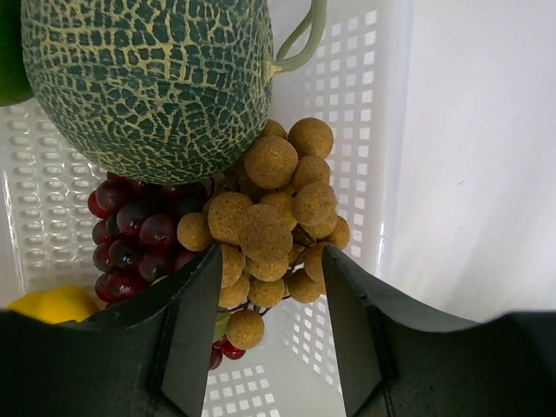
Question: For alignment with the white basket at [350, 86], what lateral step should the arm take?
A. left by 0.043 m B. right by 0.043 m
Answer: B

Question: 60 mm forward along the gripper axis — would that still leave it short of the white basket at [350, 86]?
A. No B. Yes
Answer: B

